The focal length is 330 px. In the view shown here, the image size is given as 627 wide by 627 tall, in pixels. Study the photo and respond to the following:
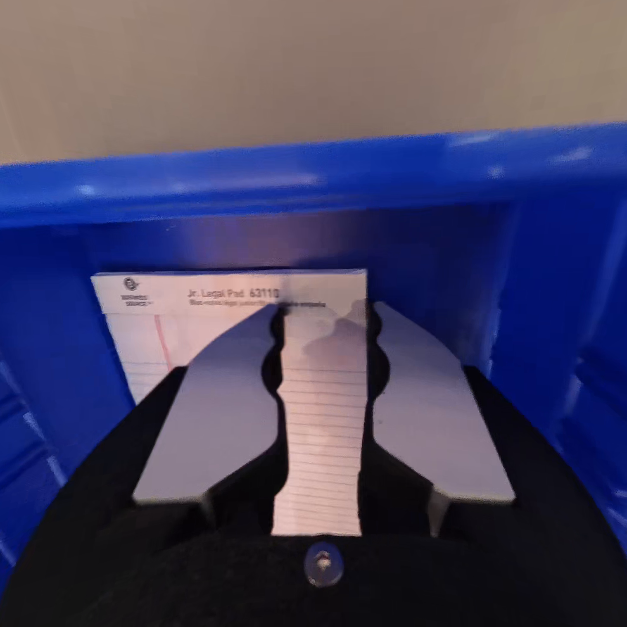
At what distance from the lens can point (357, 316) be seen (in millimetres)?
140

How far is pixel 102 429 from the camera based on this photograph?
170 mm

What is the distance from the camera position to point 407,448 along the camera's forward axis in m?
0.069

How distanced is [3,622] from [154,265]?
130mm

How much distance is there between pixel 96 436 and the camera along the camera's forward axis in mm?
166

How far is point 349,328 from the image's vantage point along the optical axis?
14.3cm

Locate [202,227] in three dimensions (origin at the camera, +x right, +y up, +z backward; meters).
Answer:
(-0.047, 0.036, -0.146)

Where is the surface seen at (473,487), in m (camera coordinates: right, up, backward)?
(0.031, -0.033, -0.060)

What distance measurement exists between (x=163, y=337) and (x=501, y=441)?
0.148 m

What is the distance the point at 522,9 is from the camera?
10.4 centimetres

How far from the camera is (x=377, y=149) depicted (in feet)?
0.148

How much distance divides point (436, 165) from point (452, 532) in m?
0.064

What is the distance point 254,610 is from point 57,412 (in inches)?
5.73

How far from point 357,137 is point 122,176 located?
0.332ft

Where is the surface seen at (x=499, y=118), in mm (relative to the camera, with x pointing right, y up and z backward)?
(64, 66, -115)

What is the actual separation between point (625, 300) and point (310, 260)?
0.335 ft

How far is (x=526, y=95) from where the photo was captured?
0.364 feet

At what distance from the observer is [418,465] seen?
66mm
